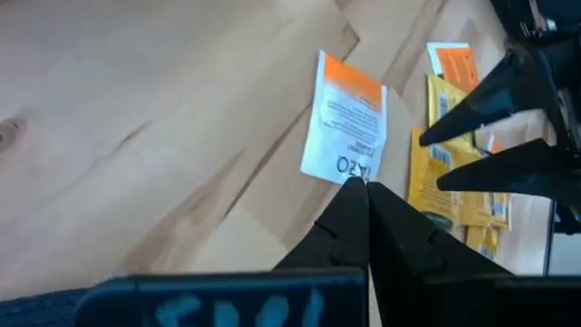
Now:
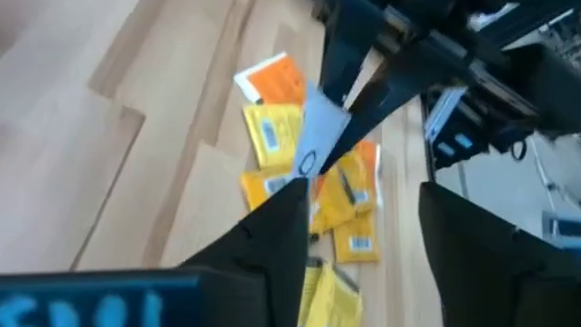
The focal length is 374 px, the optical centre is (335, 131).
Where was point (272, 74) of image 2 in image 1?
[455, 57]
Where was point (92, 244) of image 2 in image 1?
[298, 127]
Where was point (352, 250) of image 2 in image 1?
hidden
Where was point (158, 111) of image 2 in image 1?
[369, 40]
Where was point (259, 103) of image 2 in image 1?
[440, 77]
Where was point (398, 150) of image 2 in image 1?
hidden
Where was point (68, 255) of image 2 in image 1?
[281, 125]
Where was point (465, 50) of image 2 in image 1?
moved
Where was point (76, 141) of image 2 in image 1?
[310, 32]
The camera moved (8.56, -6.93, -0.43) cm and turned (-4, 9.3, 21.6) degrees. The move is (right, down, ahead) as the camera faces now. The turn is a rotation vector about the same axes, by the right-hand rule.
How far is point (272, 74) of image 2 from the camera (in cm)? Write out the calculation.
In image 1: (455, 57)
Lens distortion: small
With the camera's turn undone = (455, 57) rotated by (4, -9.3, -21.6) degrees = (354, 5)
Parallax in x = 354 − 272 = 82 px
Pixels from centre = 354 − 335 = 19 px
Depth = (focal length × move right − pixels from centre × move ahead) / parallax = (374 × 8.56 − 19 × (-0.43)) / 82 = (3201.44 − (-8.17)) / 82 = 3209.61 / 82 = 39.1 cm
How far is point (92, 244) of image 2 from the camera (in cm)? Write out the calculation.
In image 1: (298, 127)
Lens distortion: small
With the camera's turn undone = (298, 127) rotated by (4, -9.3, -21.6) degrees = (233, 127)
Parallax in x = 233 − 92 = 141 px
Pixels from centre = 233 − 335 = -102 px
Depth = (focal length × move right − pixels from centre × move ahead) / parallax = (374 × 8.56 − (-102) × (-0.43)) / 141 = (3201.44 − 43.86) / 141 = 3157.58 / 141 = 22.4 cm
